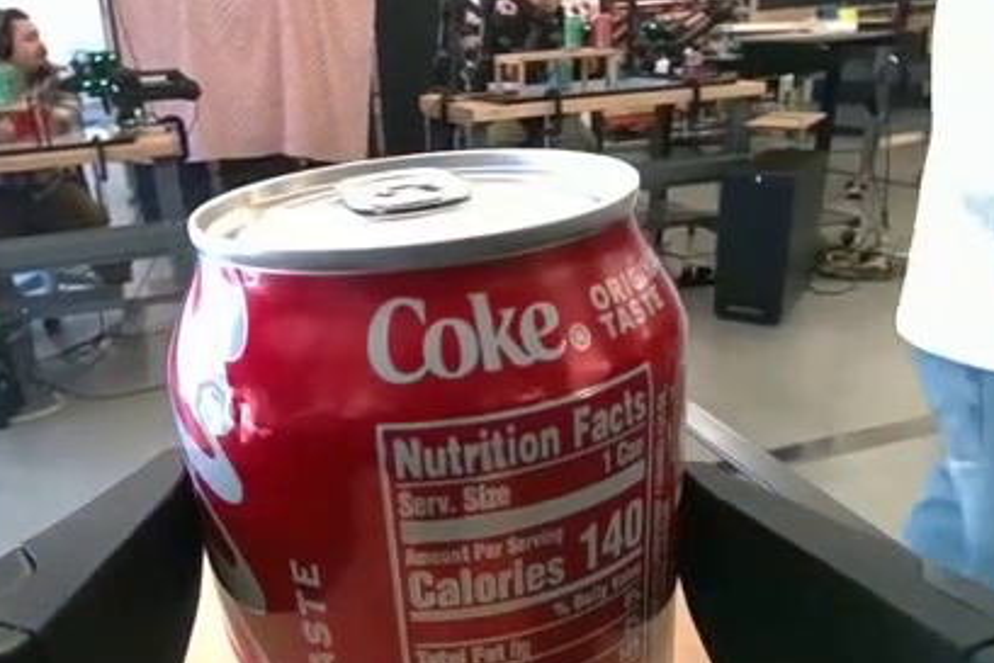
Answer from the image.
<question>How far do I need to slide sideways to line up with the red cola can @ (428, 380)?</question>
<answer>left 6 millimetres</answer>
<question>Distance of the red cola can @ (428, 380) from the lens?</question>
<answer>around 73 millimetres</answer>
